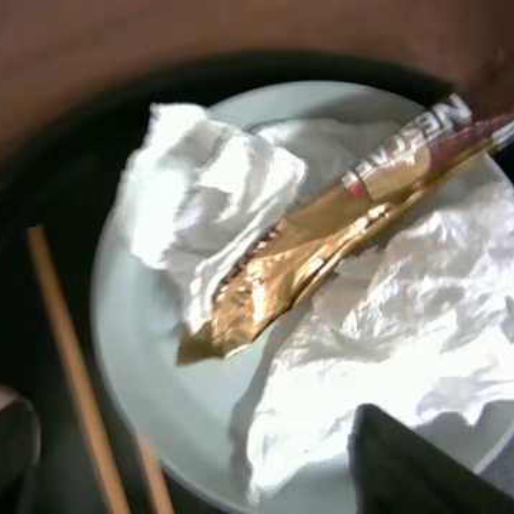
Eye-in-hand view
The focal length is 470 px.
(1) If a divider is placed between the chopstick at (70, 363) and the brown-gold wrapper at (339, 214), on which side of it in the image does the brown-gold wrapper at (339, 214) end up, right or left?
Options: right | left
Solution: right
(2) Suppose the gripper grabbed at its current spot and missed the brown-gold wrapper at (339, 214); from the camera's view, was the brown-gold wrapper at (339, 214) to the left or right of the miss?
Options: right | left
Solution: right
